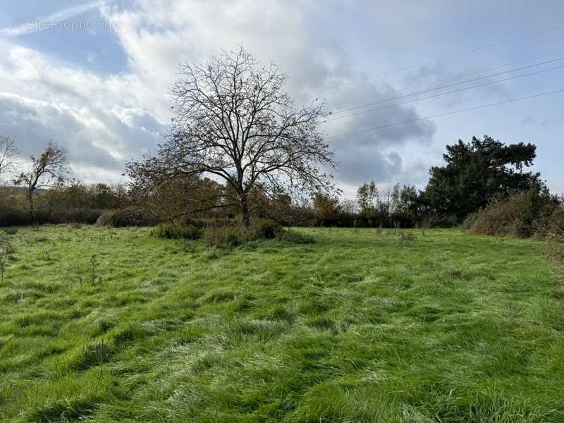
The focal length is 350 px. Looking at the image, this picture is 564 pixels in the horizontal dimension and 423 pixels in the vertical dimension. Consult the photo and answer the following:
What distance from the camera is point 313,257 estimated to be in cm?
1047

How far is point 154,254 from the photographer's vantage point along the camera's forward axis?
12.0 meters

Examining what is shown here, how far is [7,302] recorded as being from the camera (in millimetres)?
6434

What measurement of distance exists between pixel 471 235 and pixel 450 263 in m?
12.4

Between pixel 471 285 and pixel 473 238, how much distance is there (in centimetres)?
1245

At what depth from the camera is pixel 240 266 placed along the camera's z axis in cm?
932

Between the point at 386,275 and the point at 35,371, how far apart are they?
6.20 m

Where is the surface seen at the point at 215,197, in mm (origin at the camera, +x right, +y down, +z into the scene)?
(-3113, -675, 16328)

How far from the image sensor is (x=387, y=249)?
12.0 m

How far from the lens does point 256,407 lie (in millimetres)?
2820

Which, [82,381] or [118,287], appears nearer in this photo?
[82,381]

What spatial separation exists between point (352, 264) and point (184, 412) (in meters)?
6.71

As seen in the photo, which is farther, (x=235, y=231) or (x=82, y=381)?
(x=235, y=231)

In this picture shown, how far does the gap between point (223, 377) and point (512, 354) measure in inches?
108

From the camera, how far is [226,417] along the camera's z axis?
2.66 metres

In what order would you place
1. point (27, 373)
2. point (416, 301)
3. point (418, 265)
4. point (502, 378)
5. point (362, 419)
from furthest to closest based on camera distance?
point (418, 265), point (416, 301), point (27, 373), point (502, 378), point (362, 419)

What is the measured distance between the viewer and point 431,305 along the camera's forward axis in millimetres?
5184

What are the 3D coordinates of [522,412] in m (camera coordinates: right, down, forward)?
(1.63, 1.37, 2.37)

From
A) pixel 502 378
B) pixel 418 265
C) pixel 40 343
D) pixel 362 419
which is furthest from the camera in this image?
pixel 418 265

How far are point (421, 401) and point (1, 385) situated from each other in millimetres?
3791

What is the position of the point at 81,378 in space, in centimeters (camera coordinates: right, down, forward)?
(-200, 166, 348)

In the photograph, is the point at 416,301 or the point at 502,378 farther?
the point at 416,301

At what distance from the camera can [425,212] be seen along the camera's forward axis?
38.3 metres
